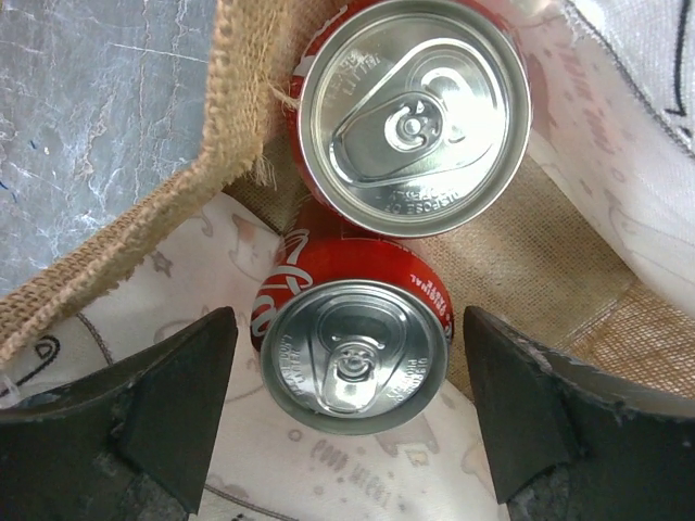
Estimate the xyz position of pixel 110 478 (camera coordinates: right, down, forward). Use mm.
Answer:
(-43, 38, 73)

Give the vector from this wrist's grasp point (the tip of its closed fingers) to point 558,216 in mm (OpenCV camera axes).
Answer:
(106, -41, 64)

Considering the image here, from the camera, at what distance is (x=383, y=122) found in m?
0.096

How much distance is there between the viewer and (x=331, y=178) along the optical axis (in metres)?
0.102

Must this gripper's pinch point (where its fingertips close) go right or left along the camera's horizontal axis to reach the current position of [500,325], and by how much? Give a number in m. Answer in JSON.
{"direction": "right", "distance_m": 0.045}

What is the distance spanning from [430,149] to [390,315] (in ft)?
0.142

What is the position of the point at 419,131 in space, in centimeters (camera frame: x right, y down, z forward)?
(1.5, -2.9, 9.6)

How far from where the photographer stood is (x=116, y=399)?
0.250ft

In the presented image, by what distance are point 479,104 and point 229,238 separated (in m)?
0.130

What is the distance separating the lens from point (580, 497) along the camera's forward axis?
73 mm

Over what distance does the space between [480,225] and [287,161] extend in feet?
0.340

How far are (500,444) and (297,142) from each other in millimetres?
94

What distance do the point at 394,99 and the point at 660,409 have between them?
7.6cm

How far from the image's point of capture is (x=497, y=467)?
114 mm

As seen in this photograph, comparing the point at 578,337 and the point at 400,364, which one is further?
the point at 578,337

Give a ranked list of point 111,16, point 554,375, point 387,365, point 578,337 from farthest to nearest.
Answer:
point 578,337 → point 111,16 → point 387,365 → point 554,375

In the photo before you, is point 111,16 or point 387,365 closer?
point 387,365

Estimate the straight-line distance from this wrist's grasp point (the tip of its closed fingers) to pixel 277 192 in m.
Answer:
0.096

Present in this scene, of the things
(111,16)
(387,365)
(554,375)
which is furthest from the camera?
(111,16)

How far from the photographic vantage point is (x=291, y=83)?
9.8 cm

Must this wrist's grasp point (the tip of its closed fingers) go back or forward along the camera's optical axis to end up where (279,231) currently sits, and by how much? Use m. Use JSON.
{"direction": "forward", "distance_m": 0.078}

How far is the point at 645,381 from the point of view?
0.163 meters

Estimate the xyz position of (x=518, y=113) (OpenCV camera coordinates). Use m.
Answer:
(0.037, -0.033, 0.095)

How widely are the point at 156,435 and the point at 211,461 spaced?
3.6cm

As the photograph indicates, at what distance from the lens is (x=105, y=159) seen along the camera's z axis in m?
0.222

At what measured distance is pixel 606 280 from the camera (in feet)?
0.732

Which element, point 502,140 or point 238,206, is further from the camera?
point 238,206
